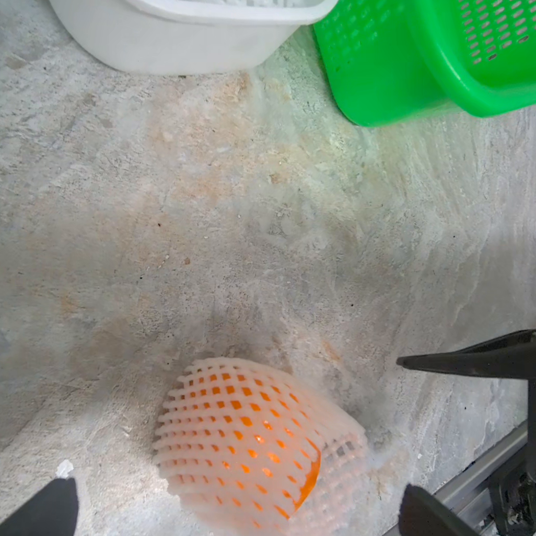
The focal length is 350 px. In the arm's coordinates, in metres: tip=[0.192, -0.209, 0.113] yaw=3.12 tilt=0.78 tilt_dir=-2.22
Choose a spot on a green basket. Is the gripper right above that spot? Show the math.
Green basket: pixel (436, 36)
Spot straight below the gripper: (144, 419)
Gap right in the picture ≈ 0.114 m
Gap up in the picture ≈ 0.180 m
Picture right, in the arm's axes = (cos(yaw), sin(yaw)) = (cos(3.12), sin(3.12)) = (-1.000, 0.022)
Picture up, in the arm's axes = (-sin(yaw), cos(yaw)) = (-0.022, -1.000)
Move = gap right * picture right + gap up * picture up = 0.114 * (-1.000, 0.022) + 0.180 * (-0.022, -1.000) = (-0.118, -0.177) m
Goal = tip + move = (0.192, -0.209) + (-0.118, -0.177) = (0.074, -0.386) m
Distance to move = sqrt((-0.118)^2 + (-0.177)^2) = 0.213 m
Lined up (within 0.02 m)? 0.213 >= 0.02, so no
